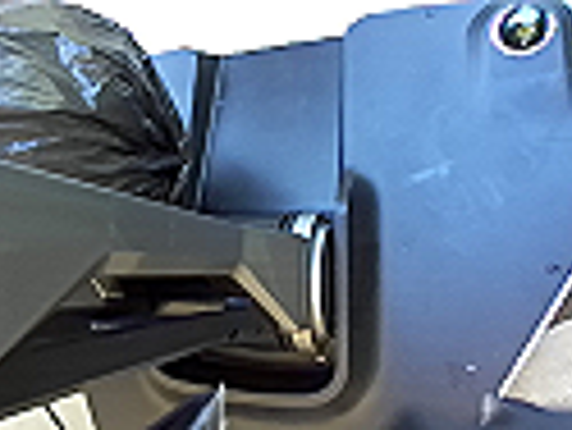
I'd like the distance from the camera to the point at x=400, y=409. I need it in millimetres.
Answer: Estimated at 365 millimetres.
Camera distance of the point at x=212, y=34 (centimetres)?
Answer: I'd say 85.0 centimetres.
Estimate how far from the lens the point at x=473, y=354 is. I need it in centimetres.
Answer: Maybe 35.8 centimetres.
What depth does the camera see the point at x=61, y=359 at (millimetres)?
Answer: Estimated at 148 millimetres.
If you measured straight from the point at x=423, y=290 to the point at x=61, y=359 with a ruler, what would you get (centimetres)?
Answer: I get 31.2 centimetres.
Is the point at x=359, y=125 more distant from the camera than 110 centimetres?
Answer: no
